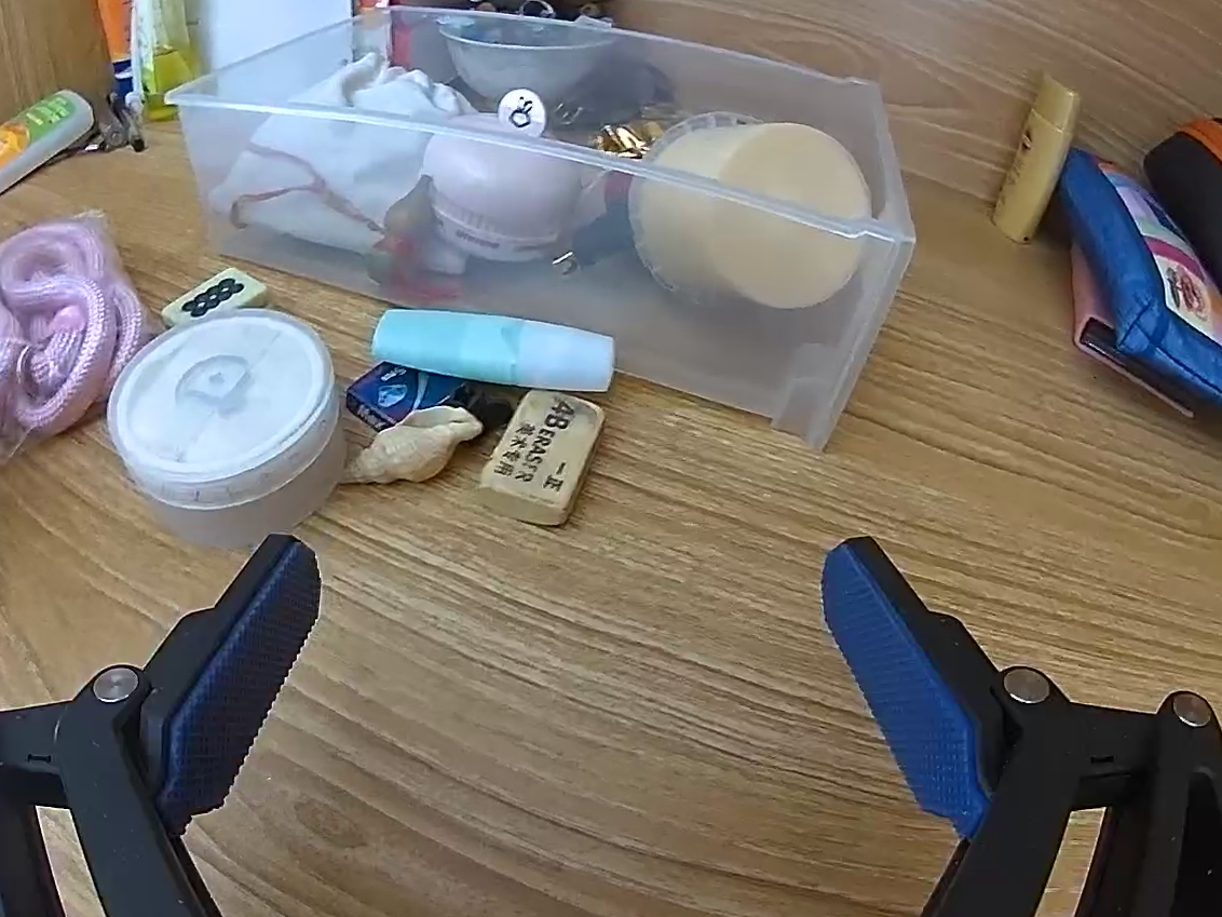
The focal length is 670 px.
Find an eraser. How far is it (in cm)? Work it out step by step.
Location: (538, 466)
Opposite edges: (499, 440), (585, 473)
Size in pixels = sqrt((585 - 499)^2 + (473 - 440)^2) = 92 px
Actual size: about 2.4 cm
Distance = focal length * actual size / size in pixels = 670 * 2.4 / 92 = 17.5 cm
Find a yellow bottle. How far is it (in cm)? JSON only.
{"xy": [1048, 134], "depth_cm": 28.5}
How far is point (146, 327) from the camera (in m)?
0.196
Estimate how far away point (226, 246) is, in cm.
24.9
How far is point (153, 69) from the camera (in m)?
0.345
